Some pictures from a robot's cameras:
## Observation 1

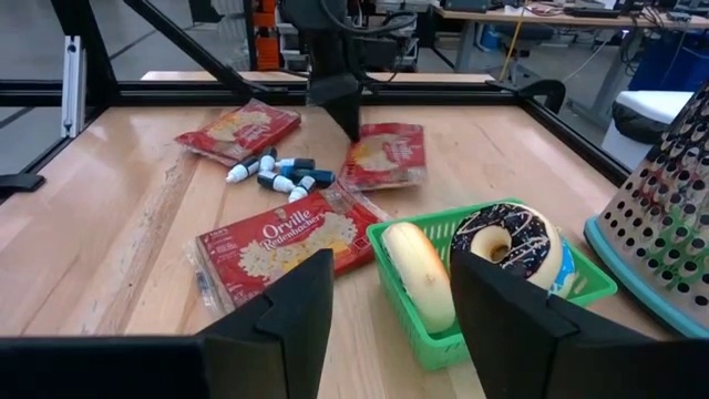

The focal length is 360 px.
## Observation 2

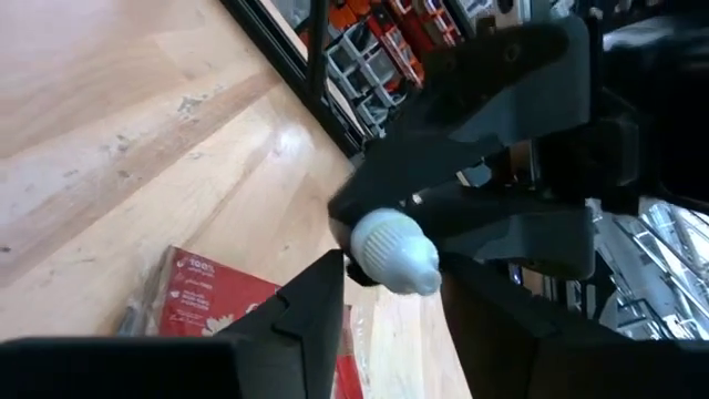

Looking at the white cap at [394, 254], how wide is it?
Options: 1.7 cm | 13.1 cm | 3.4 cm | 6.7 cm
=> 1.7 cm
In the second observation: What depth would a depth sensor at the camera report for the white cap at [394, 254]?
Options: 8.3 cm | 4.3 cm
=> 8.3 cm
